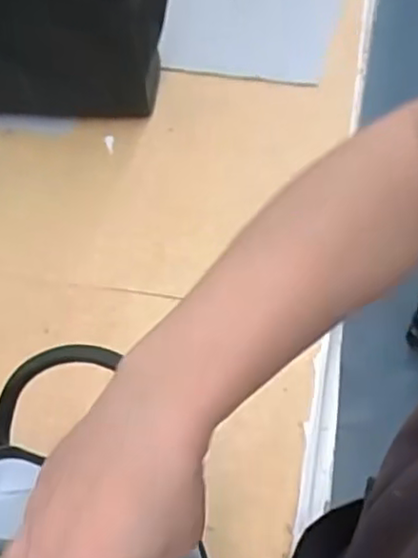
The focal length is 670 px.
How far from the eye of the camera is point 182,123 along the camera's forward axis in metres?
0.853

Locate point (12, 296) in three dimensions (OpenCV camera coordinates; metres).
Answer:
(-0.198, 0.018, 0.668)

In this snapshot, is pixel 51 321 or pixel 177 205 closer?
pixel 51 321

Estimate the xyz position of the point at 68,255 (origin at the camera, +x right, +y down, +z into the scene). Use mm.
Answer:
(-147, -24, 695)

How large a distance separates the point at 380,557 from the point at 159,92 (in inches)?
26.84

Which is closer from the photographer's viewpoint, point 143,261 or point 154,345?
point 154,345

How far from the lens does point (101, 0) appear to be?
0.733m

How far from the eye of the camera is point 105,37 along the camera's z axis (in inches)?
30.19

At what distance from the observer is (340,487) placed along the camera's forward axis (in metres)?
0.898

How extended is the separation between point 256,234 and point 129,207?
45.0 cm

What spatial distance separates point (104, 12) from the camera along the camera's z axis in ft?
2.442

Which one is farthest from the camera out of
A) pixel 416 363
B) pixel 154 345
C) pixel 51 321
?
pixel 416 363

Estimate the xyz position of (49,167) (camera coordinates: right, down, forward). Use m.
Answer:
(-0.187, -0.129, 0.784)

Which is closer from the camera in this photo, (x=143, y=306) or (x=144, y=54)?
(x=143, y=306)

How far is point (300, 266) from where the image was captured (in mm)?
299

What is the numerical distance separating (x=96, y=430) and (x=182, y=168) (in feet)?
1.858

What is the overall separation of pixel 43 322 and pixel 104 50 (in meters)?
0.332

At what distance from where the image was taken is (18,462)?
1.175 feet

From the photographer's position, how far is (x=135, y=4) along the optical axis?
74.7cm

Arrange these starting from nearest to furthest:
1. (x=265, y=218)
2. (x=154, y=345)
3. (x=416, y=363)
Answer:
1. (x=154, y=345)
2. (x=265, y=218)
3. (x=416, y=363)

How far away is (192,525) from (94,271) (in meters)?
0.438

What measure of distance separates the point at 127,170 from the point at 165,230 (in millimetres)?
111

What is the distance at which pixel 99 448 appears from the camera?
272 millimetres
